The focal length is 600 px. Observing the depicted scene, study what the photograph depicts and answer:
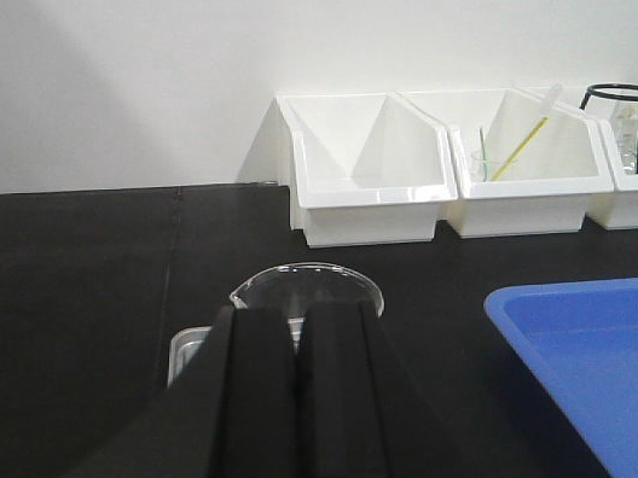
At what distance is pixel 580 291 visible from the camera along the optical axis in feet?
1.517

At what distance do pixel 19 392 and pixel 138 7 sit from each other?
17.99 inches

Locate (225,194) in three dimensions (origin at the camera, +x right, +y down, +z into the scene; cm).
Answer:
(-11.5, -5.4, 72.8)

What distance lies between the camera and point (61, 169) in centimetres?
72.8

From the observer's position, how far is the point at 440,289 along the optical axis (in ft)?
1.724

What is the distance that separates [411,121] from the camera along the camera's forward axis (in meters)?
0.658

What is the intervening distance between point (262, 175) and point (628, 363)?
18.80 inches

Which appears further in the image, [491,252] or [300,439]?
[491,252]

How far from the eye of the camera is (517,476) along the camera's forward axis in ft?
1.125

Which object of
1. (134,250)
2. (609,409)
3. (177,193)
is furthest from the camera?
(177,193)

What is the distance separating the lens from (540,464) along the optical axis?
1.150 ft

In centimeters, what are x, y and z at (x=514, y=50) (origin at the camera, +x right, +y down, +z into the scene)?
(24.9, -24.2, 76.2)

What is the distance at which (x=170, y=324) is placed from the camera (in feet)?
1.541

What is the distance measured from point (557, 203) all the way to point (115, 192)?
20.10 inches

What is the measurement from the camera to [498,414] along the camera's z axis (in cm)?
38.7

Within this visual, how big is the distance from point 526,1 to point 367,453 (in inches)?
30.64

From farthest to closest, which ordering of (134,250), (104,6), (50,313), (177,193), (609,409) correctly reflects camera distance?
(177,193)
(104,6)
(134,250)
(50,313)
(609,409)

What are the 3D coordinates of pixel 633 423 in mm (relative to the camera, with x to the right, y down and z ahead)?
(191, 111, 381)

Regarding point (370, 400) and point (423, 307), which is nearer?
point (370, 400)

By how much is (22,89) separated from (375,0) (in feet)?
1.420

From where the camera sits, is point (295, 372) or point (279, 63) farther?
point (279, 63)

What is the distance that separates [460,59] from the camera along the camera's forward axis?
0.756 metres
